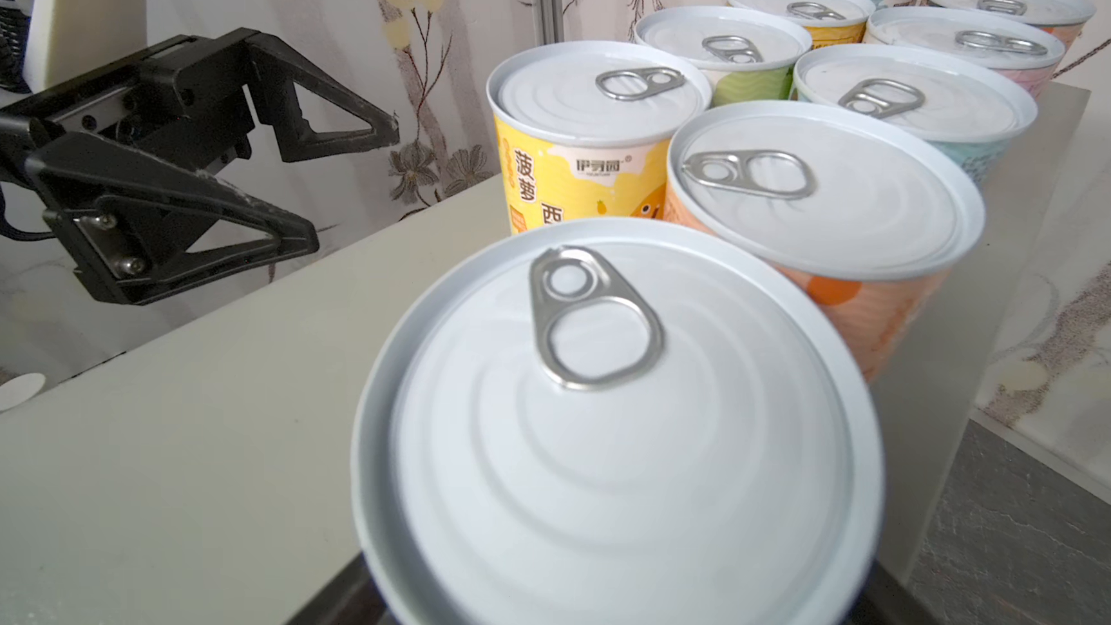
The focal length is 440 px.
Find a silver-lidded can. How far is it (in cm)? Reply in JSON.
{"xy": [617, 457], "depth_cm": 6.1}
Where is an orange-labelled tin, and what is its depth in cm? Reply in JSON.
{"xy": [807, 183], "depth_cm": 11.1}
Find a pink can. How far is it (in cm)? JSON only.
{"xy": [991, 41], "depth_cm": 19.2}
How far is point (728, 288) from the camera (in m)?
0.083
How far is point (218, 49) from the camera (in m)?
0.213
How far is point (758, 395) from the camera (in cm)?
6.7
